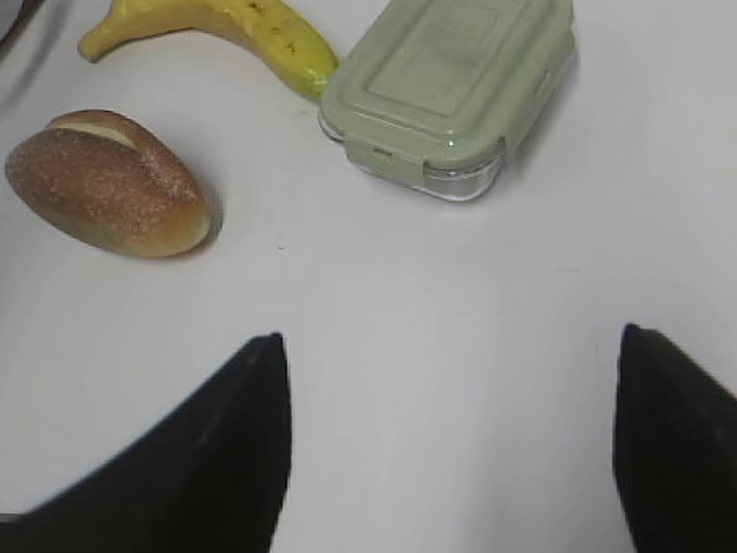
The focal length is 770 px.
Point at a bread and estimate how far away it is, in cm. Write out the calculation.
Pixel: (95, 174)
Opposite edges: (39, 132), (192, 247)
Size in pixels = √((192 − 39)² + (247 − 132)²) = 191 px
Physical size ≈ 9.4 cm
Depth = focal length × physical size / size in pixels = 770 × 9.4 / 191 = 37.9 cm
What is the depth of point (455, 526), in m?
0.327
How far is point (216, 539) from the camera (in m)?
0.087
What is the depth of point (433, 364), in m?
0.370
